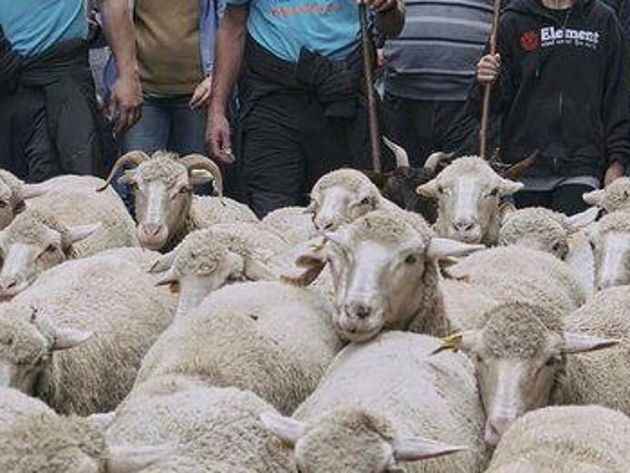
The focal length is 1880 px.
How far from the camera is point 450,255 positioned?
6.45 meters

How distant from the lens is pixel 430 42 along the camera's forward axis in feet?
29.4

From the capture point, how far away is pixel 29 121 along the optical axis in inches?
339

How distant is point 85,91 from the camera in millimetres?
8619

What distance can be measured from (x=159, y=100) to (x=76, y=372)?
3.56 metres

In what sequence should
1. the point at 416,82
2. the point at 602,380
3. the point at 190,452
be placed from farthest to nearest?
the point at 416,82
the point at 602,380
the point at 190,452

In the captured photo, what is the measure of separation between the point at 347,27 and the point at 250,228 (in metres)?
1.41

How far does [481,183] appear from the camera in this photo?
8.16 metres

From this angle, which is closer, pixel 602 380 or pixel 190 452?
pixel 190 452

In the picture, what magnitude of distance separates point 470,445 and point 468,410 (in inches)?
8.1

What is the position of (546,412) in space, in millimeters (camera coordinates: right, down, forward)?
(652, 497, 5307)

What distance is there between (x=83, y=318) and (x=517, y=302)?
1600mm

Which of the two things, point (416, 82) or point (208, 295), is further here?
point (416, 82)

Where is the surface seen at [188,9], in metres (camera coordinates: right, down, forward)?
(-0.64, -1.16, 9.60)

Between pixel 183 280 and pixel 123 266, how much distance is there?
462mm

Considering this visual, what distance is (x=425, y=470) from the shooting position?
510cm

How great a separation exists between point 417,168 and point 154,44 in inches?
67.8

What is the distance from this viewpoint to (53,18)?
8.43m

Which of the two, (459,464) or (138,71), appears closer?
(459,464)

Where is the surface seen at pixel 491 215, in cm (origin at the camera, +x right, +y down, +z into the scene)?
(77, -9, 822)

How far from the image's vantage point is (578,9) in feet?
28.4

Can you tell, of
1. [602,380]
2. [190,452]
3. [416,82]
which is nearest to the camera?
[190,452]

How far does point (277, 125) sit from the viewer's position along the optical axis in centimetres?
855
